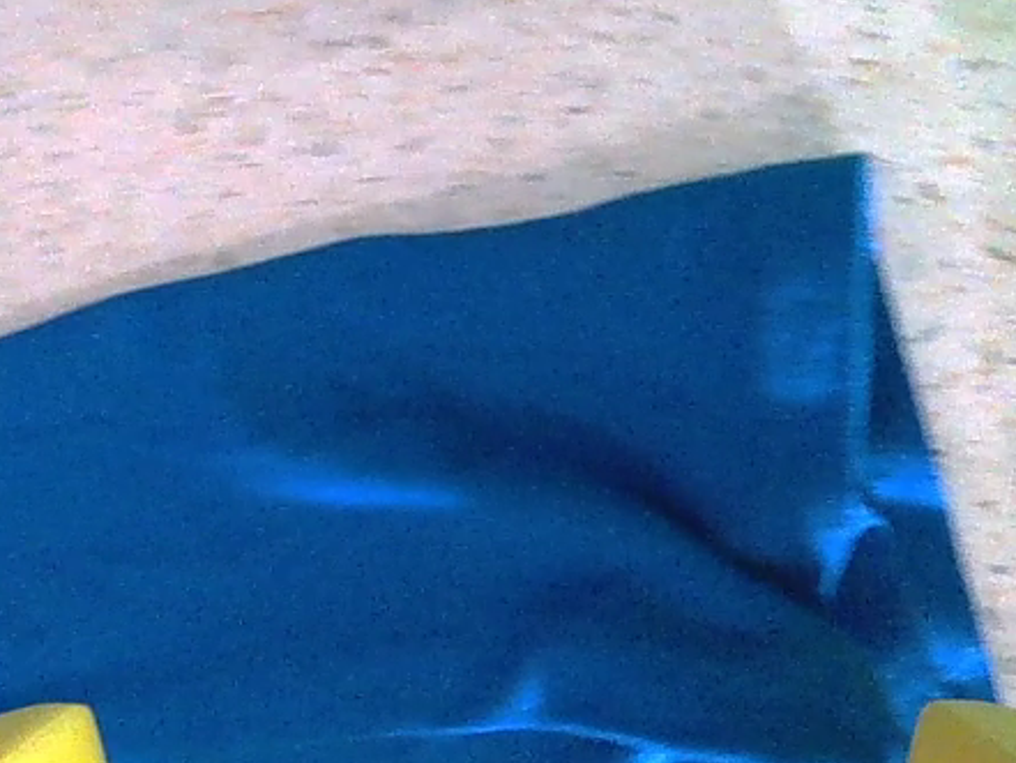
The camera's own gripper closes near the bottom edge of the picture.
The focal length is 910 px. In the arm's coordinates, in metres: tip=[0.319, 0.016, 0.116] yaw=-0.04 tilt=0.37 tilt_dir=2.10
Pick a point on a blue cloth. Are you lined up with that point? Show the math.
Blue cloth: at (494, 582)
Going straight down, the gripper lands at: (593, 515)
Error right in the picture: about -0.021 m
Error up in the picture: about -0.017 m
Picture right, in the arm's axes = (cos(yaw), sin(yaw)) = (cos(-0.04), sin(-0.04)) = (0.999, -0.040)
Picture up, in the arm's axes = (-sin(yaw), cos(yaw)) = (0.040, 0.999)
Move = error right * picture right + error up * picture up = -0.021 * (0.999, -0.040) + (-0.017) * (0.040, 0.999) = (-0.022, -0.016) m
New position = tip + move = (0.319, 0.016) + (-0.022, -0.016) = (0.297, 0.000) m
Distance to move = sqrt((-0.022)^2 + (-0.016)^2) = 0.027 m
Lined up (within 0.02 m)? 0.027 >= 0.02, so no
